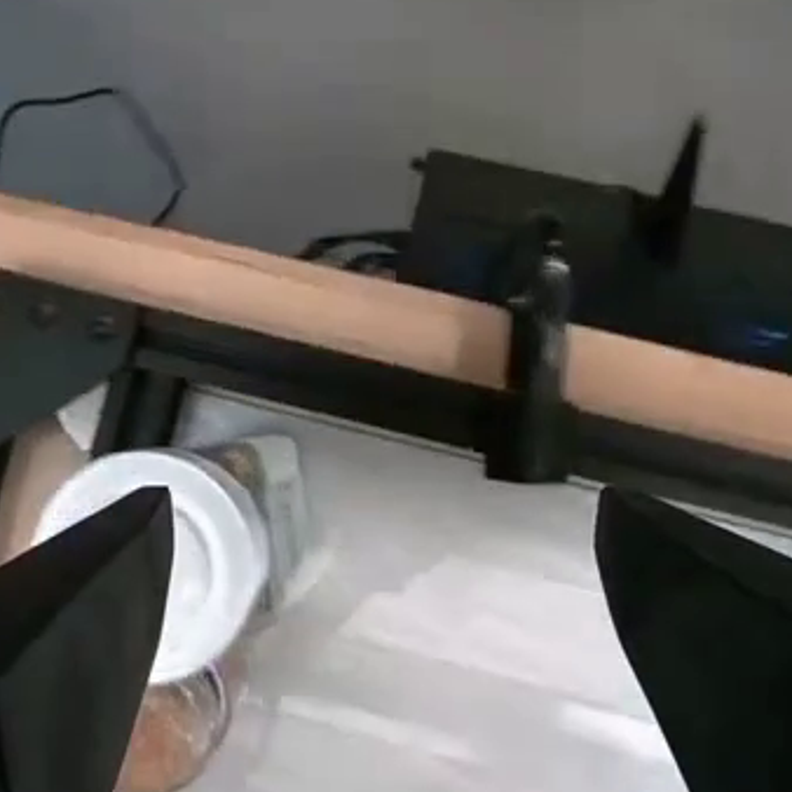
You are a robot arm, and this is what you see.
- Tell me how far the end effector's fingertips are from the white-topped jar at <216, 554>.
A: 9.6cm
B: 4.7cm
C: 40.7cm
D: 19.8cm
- B
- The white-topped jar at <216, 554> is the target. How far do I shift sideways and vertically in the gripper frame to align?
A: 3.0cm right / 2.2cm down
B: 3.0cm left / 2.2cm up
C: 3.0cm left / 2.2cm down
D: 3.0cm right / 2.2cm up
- C
